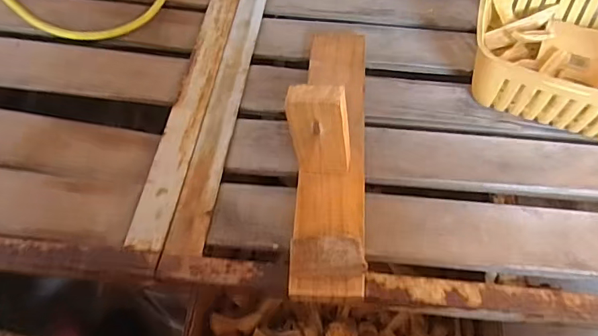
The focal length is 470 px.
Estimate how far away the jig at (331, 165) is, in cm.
41.2
